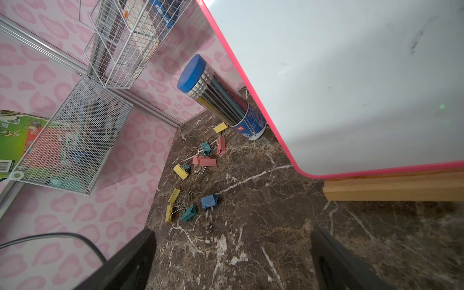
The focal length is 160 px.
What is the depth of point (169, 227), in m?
0.520
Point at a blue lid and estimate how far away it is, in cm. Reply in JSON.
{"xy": [191, 76], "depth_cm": 26.7}
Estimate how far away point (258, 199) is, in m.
0.323
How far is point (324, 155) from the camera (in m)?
0.185
